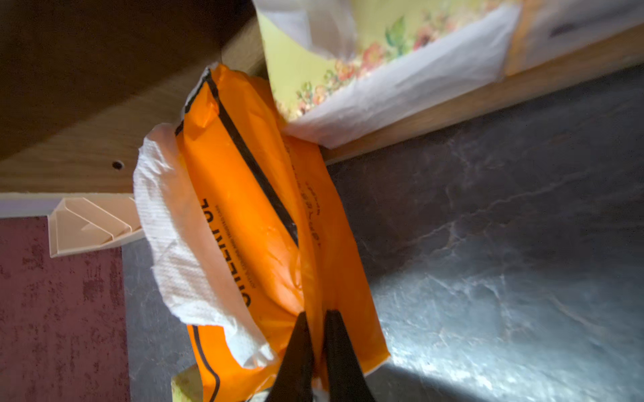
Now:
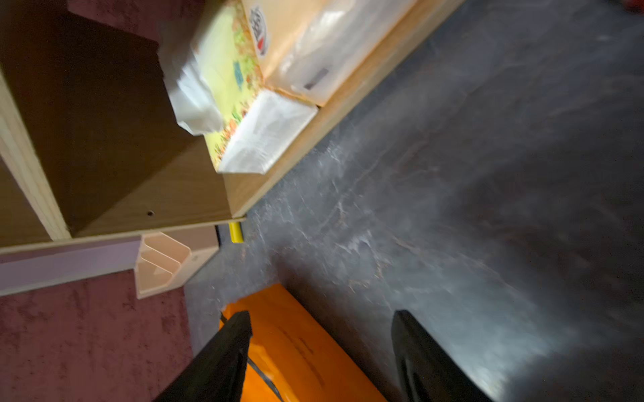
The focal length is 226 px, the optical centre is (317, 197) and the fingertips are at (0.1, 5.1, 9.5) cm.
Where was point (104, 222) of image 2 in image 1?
[26, 168]
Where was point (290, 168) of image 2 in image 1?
[370, 151]
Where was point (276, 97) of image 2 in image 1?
[507, 30]
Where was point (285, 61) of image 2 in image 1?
out of view
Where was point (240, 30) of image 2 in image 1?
out of view
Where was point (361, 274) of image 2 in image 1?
[468, 327]
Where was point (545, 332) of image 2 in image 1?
out of view
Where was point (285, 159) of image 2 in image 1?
[375, 138]
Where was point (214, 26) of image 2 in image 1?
out of view
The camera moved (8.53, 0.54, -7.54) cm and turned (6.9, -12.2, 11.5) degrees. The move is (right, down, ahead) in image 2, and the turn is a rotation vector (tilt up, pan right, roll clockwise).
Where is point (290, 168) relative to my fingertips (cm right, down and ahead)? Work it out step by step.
In image 1: (370, 151)
Lens distortion: small
Corrected for the turn = (370, 151) rotated by (-6.9, 12.2, -11.5) degrees = (414, 161)
Shift in x = 414 - 290 = 124 px
Pixels from centre = 414 - 317 = 97 px
Depth = (focal length * move right - pixels from centre * move ahead) / shift = (226 * 8.53 - 97 * (-7.54)) / 124 = (1927.78 - (-731.38)) / 124 = 2659.16 / 124 = 21.4 cm
Right of the camera ~ -2.6 cm
Down from the camera ~ -2.6 cm
From the fingertips = (right, down, depth) - fingertips = (-2.6, -2.6, 21.4) - (0.1, 5.1, 9.5) = (-2.7, -7.7, 11.9) cm
Between the fingers? no
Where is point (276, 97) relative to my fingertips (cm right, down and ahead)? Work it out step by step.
In image 1: (507, 30)
Lens distortion: small
Corrected for the turn = (507, 30) rotated by (-6.9, 12.2, -11.5) degrees = (539, -2)
Shift in x = 539 - 276 = 263 px
Pixels from centre = 539 - 317 = 222 px
Depth = (focal length * move right - pixels from centre * move ahead) / shift = (226 * 8.53 - 222 * (-7.54)) / 263 = (1927.78 - (-1673.88)) / 263 = 3601.66 / 263 = 13.7 cm
Right of the camera ~ -2.5 cm
Down from the camera ~ -5.6 cm
From the fingertips = (right, down, depth) - fingertips = (-2.5, -5.6, 13.7) - (0.1, 5.1, 9.5) = (-2.6, -10.7, 4.2) cm
Between the fingers? no
